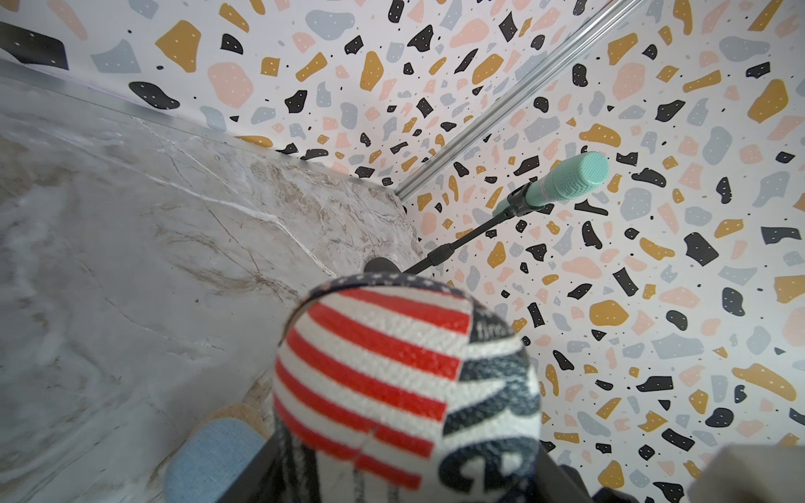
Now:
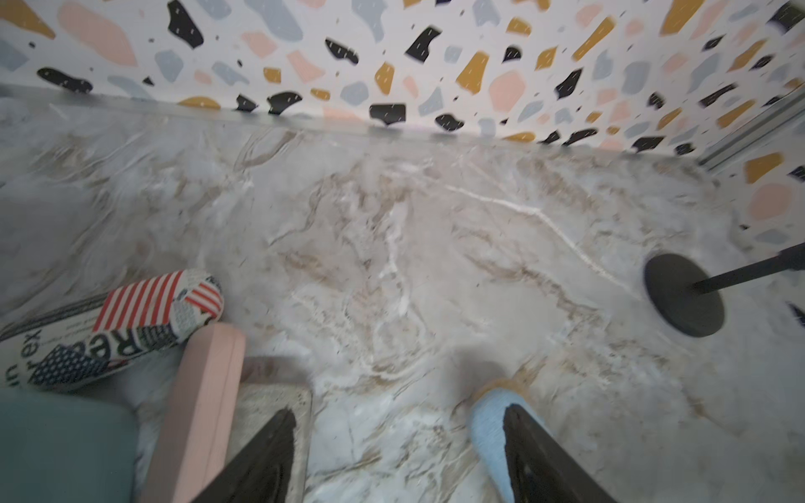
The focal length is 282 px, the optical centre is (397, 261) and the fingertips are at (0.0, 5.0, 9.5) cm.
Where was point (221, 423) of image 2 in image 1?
out of view
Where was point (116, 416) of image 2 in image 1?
out of view
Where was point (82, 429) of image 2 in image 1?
out of view
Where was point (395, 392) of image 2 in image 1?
[22, 497]
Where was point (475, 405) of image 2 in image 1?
[177, 455]
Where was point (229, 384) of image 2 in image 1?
out of view
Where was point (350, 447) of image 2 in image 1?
out of view
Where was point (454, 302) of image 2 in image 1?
[157, 328]
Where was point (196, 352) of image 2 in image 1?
out of view
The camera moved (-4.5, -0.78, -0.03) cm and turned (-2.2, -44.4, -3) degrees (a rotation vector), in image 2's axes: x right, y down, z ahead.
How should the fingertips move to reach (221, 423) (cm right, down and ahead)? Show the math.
In image 1: out of view, so can't triangulate
Depth by eye ≈ 19.7 cm
Right of the camera ≈ -12.3 cm
Down from the camera ≈ 10.6 cm
Offset = (right, down, depth) − fingertips = (-12.3, 10.6, 19.7) − (0.0, 5.0, 9.5) = (-12.3, 5.6, 10.2) cm
If I closed now, would that point be between the fingertips? no
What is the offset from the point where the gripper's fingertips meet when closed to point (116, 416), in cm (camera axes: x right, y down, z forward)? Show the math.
In image 1: out of view, so can't triangulate
Depth by eye ≈ 20.8 cm
Right of the camera ≈ -20.8 cm
Down from the camera ≈ 10.7 cm
Offset = (right, down, depth) − fingertips = (-20.8, 10.7, 20.8) − (0.0, 5.0, 9.5) = (-20.8, 5.7, 11.3) cm
If I closed now, would that point be between the fingertips? no
